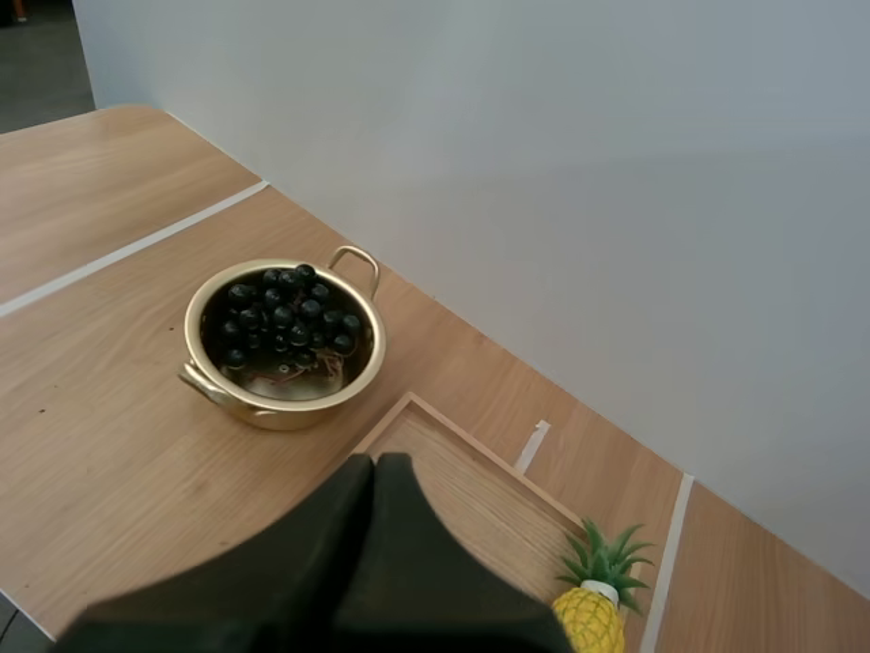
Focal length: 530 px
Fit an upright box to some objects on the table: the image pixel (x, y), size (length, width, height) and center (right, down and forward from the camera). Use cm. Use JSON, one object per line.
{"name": "gold metal pot", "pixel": [302, 404], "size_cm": [16.2, 15.7, 9.0], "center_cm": [-13.0, 2.0, 46.4]}

